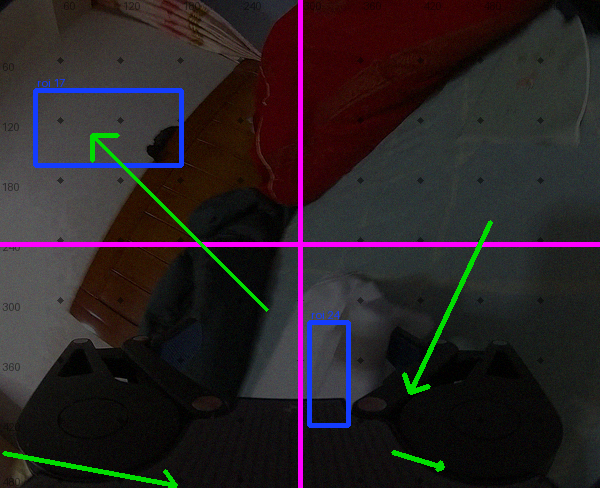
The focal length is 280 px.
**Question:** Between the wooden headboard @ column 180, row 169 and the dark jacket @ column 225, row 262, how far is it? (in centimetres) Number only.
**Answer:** 65

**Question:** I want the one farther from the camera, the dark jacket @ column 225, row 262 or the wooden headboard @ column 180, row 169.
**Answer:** wooden headboard

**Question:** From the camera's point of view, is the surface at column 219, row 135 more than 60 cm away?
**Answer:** yes

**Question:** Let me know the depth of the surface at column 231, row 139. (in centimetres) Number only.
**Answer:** 108

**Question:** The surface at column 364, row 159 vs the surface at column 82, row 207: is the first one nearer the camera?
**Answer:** yes

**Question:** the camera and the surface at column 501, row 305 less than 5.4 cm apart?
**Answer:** no

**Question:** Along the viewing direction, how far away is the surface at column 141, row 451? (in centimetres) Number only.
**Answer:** 4

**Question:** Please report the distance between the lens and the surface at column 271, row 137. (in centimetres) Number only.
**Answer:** 69

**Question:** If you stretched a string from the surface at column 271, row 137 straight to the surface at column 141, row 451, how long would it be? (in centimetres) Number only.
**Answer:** 74

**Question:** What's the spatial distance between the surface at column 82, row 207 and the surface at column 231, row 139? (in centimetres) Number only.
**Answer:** 71

